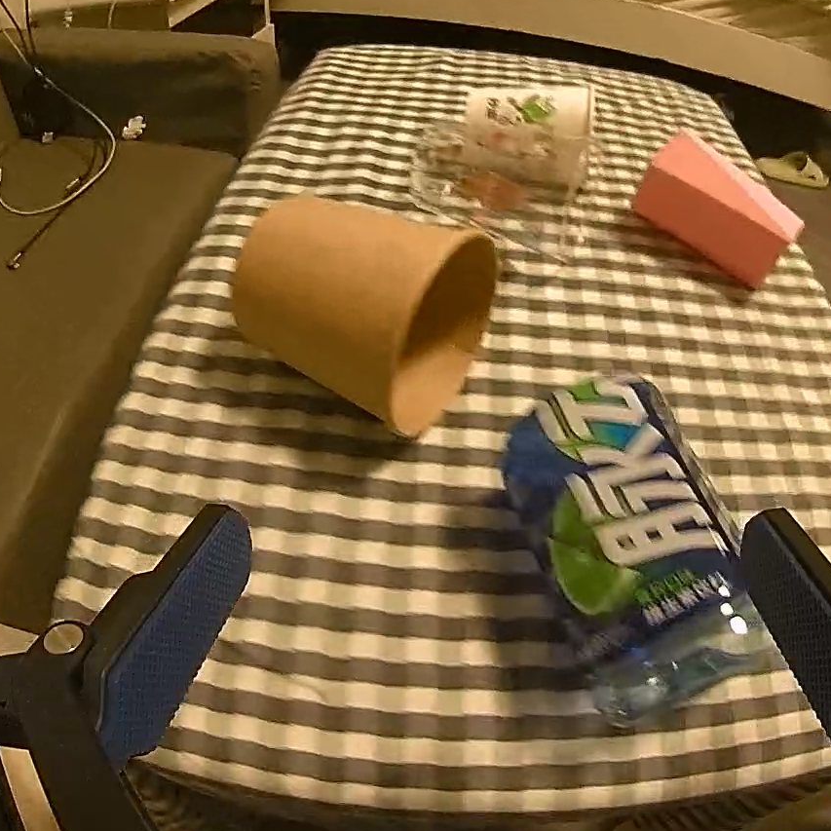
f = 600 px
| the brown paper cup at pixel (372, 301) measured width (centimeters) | 7.2 |
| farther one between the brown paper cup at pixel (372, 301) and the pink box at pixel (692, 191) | pink box |
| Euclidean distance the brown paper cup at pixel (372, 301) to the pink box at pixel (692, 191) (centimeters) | 21.7 |
